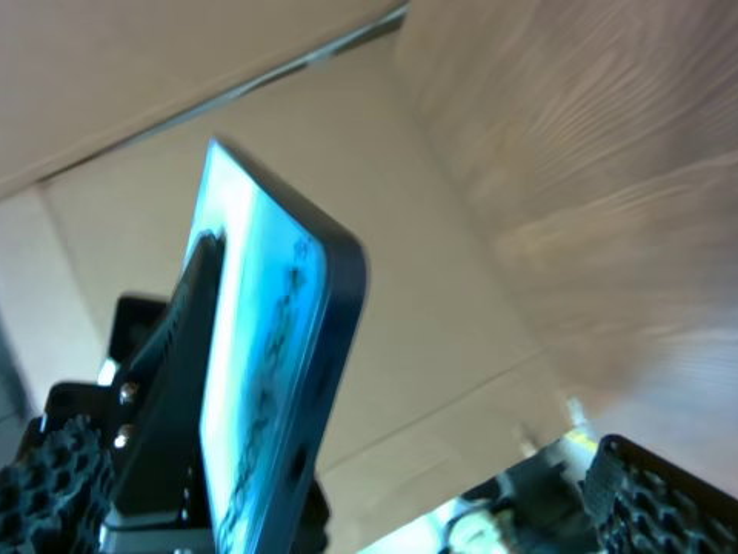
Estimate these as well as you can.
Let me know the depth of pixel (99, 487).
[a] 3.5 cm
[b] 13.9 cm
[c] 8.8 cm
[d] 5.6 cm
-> [c]
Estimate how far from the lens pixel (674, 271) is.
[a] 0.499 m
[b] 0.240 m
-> [a]
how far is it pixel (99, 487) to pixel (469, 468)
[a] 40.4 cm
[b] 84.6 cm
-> [b]
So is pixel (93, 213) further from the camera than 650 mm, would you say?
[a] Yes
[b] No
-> [a]
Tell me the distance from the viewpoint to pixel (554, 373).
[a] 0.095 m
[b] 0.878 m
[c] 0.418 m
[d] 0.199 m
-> [b]
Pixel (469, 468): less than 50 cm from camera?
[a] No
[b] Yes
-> [a]
